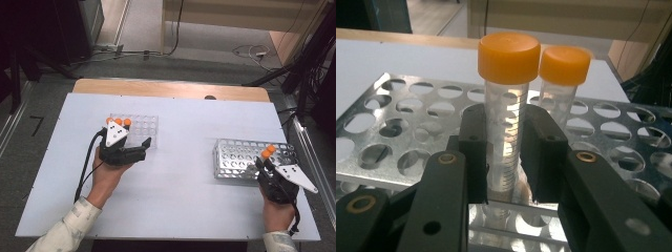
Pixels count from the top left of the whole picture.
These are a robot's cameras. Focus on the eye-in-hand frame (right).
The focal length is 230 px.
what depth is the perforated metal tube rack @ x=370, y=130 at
13.4 cm
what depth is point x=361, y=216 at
5.0 cm
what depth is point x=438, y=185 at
5.9 cm
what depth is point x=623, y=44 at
170.5 cm
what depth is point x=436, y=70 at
33.8 cm
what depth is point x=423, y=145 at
12.9 cm
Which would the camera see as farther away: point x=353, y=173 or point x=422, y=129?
point x=422, y=129
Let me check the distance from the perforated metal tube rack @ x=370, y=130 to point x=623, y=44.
192.3 cm
